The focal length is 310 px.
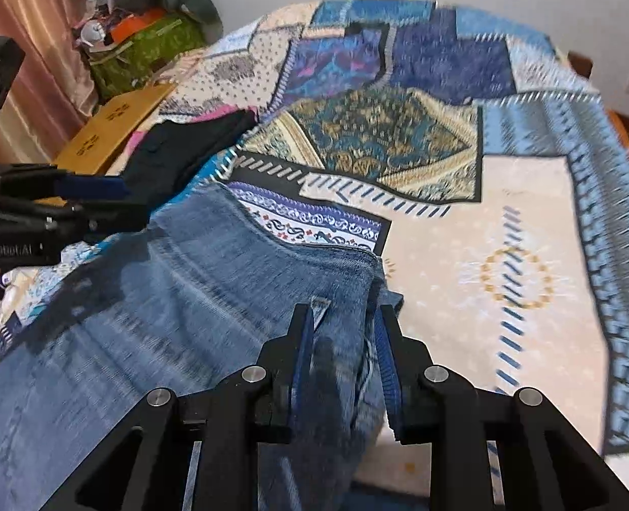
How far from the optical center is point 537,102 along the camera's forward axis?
0.284m

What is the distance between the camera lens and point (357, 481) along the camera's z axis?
13.5 centimetres

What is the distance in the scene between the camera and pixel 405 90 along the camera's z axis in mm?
342

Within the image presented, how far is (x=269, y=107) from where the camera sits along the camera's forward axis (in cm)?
50.6

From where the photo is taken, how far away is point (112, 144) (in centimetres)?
59.4

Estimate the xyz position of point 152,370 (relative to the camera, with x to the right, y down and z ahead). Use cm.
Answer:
(-7.9, 5.6, 13.1)

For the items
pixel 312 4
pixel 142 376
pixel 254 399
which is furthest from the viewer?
pixel 312 4

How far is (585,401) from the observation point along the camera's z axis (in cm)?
10.9

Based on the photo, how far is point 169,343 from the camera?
0.143 m

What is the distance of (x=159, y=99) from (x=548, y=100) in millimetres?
820

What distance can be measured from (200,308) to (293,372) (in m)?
0.099

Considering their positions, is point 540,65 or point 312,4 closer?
point 540,65

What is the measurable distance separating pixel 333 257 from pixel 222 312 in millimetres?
71

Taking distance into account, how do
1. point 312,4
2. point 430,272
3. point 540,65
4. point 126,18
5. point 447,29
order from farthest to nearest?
point 126,18, point 312,4, point 447,29, point 540,65, point 430,272

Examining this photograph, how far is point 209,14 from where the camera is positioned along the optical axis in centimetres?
121.9

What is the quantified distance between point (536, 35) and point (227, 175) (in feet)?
1.965

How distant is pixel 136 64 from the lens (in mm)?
1154

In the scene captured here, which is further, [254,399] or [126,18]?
[126,18]

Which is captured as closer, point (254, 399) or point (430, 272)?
point (254, 399)

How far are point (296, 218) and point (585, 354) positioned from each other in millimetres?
240

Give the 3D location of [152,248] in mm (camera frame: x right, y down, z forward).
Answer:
(-104, -3, 181)

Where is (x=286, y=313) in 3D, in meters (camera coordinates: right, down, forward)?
(-0.015, 0.030, 0.163)

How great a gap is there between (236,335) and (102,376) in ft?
0.261
